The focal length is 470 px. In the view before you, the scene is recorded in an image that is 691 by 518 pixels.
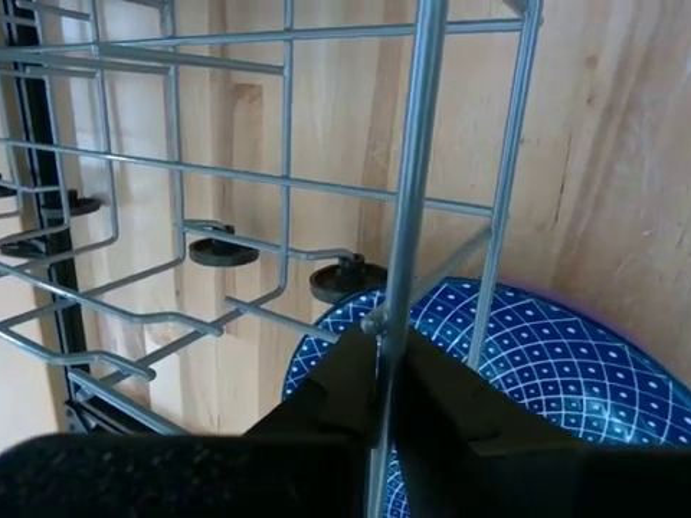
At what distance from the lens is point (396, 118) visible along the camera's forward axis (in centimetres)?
24.5

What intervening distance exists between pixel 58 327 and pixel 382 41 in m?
0.426

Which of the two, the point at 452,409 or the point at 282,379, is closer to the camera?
the point at 452,409

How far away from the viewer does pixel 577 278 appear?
0.225 m

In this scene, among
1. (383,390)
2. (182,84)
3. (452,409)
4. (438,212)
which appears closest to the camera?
(452,409)

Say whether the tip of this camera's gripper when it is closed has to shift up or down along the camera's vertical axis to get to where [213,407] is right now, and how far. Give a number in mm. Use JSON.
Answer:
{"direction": "down", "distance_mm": 106}

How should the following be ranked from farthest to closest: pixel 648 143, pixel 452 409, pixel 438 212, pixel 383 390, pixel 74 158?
pixel 74 158, pixel 438 212, pixel 648 143, pixel 383 390, pixel 452 409

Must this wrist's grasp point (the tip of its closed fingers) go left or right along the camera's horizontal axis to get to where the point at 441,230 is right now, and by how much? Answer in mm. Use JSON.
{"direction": "right", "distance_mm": 46}

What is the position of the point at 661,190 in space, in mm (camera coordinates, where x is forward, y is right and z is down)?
(200, 132, -28)

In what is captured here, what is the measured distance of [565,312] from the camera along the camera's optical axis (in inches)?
7.97

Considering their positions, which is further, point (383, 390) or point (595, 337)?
point (595, 337)

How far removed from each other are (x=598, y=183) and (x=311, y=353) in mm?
184

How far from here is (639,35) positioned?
0.621ft

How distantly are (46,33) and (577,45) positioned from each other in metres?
0.387

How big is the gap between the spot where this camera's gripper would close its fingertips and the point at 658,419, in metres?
0.153

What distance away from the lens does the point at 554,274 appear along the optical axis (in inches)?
9.03

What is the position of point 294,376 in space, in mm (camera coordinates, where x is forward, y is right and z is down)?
(308, -34, 78)

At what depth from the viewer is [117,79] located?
0.338 metres

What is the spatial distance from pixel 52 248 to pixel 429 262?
1.190ft

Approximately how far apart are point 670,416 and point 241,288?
25.4cm

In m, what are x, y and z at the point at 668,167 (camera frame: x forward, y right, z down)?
(0.196, 0.132, -0.037)

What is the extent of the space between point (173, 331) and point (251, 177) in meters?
0.186

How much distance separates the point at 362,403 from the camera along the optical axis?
68 millimetres

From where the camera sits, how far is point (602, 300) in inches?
8.75

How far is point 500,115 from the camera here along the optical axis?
0.728 feet

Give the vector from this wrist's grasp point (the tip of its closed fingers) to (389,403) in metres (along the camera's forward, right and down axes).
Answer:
(-0.022, 0.004, 0.007)

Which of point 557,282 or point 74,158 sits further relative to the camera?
point 74,158
